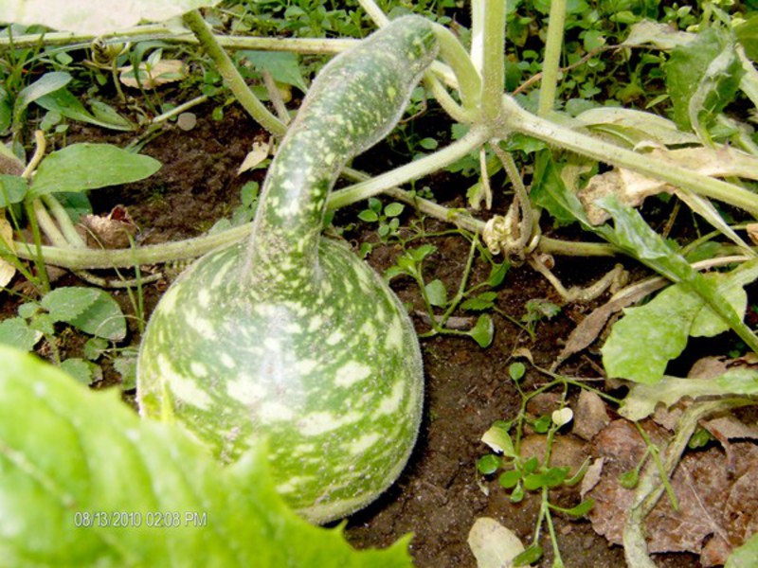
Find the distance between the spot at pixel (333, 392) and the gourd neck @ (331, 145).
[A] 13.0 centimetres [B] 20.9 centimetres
A

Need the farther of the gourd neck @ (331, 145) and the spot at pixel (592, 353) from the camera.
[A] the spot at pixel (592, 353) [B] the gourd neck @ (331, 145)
A

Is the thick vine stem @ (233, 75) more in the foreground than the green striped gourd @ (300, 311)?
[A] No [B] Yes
A

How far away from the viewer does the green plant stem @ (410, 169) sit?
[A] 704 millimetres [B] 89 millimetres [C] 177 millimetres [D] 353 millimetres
A

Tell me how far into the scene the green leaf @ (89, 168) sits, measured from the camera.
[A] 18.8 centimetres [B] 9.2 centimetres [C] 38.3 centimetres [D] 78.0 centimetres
D

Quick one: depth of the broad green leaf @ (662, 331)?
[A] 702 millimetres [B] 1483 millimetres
A

